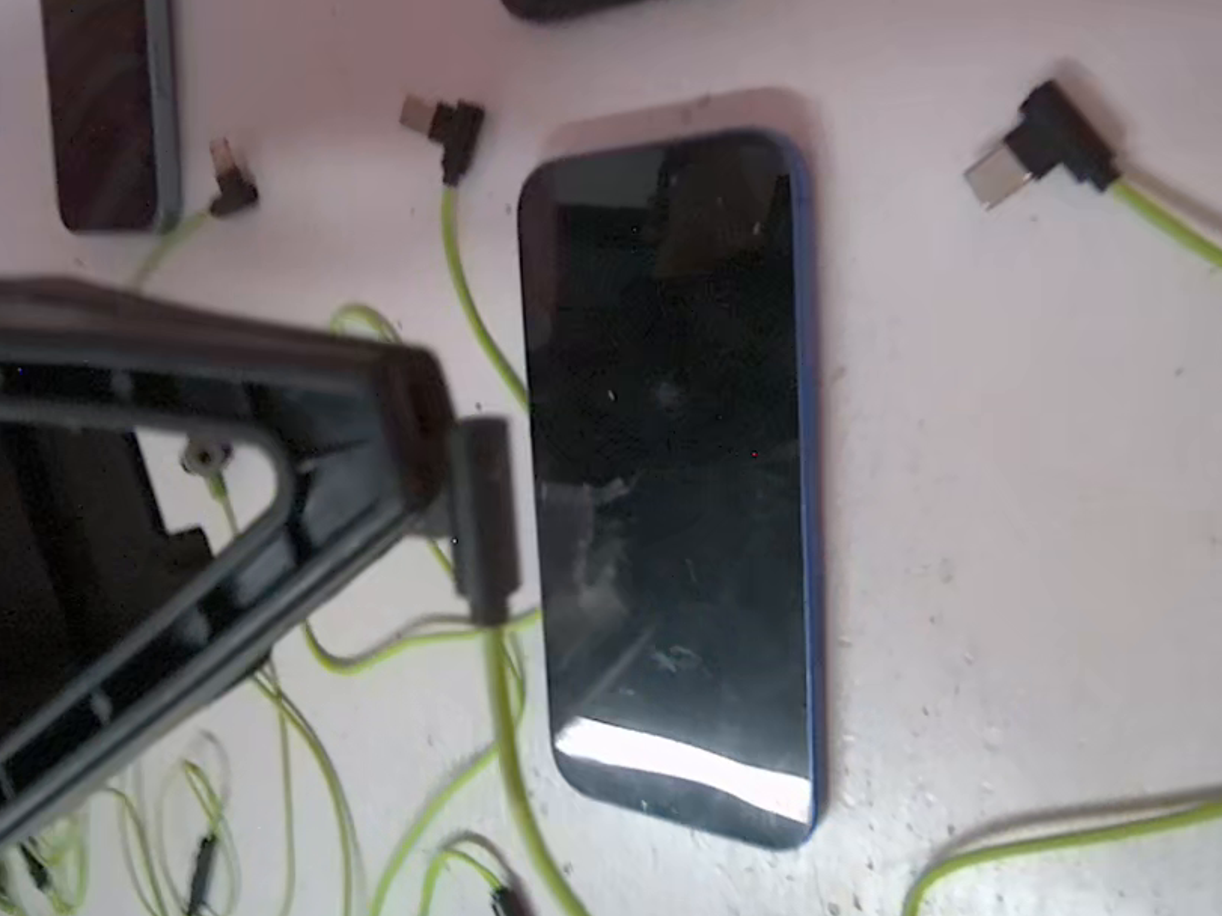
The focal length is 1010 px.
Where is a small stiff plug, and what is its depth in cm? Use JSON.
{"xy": [1052, 139], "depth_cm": 18.2}
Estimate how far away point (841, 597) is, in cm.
22.2
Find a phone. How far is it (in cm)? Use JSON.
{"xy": [660, 240], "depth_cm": 22.8}
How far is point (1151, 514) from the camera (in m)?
0.183
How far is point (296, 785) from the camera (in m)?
0.343
